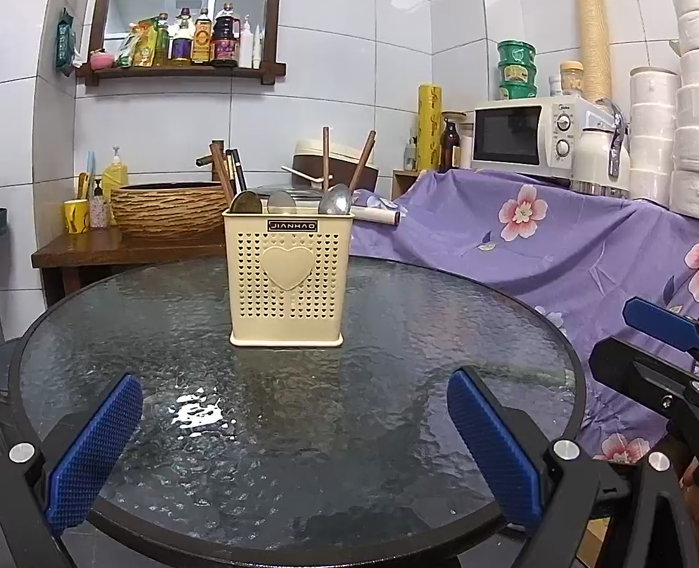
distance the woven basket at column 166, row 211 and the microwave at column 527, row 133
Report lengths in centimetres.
108.0 cm
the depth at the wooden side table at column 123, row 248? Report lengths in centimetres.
84.6 cm
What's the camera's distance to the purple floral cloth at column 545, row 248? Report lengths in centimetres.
85.5 cm
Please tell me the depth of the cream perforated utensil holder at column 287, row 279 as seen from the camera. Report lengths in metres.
0.418 m
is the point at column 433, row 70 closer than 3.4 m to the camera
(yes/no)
Yes
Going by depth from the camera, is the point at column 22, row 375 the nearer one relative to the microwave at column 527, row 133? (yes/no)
Yes
